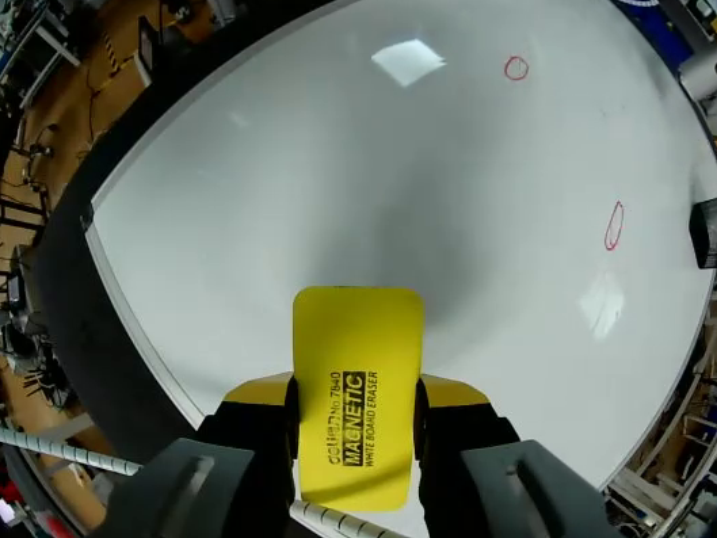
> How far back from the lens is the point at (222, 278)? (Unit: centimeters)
16.7 cm or so.
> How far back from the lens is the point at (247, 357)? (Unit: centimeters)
16.5 cm or so.
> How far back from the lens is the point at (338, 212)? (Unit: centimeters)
16.8 cm or so.
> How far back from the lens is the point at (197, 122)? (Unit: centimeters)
17.1 cm or so.
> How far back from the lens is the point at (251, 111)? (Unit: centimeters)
17.1 cm or so.
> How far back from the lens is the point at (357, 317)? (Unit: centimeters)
9.6 cm or so.
